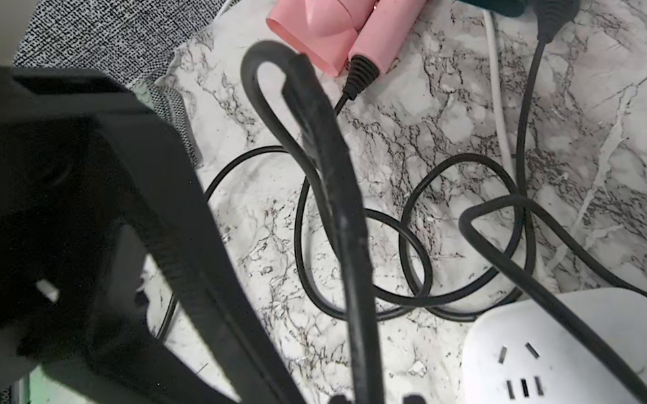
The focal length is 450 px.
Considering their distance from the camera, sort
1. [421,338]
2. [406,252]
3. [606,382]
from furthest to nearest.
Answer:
[406,252]
[421,338]
[606,382]

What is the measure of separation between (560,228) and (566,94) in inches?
3.74

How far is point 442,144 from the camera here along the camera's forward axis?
31.3 centimetres

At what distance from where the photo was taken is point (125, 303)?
11.8 cm

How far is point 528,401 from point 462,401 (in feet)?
0.152

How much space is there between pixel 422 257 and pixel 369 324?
0.678 ft

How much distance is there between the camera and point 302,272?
1.024 feet

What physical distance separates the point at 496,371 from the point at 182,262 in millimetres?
171

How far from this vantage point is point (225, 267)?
0.105m

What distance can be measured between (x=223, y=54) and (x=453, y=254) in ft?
1.035

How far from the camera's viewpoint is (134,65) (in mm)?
585

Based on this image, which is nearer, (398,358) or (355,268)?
(355,268)

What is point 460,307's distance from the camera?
0.260 metres

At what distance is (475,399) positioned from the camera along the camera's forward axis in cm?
21.2

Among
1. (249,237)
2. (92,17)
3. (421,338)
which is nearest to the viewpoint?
(421,338)

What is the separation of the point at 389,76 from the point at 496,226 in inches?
5.98

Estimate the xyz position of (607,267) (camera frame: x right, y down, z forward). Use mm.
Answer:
(156, 33, 233)

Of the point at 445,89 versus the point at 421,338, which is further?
the point at 445,89

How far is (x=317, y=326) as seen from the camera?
0.298 m

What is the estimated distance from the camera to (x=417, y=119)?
1.088 feet

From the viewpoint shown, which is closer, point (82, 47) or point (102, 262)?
point (102, 262)

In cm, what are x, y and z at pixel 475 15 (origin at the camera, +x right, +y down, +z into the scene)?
(12.5, -14.2, 34.6)

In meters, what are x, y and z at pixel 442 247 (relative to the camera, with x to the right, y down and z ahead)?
(0.076, 0.026, 0.281)
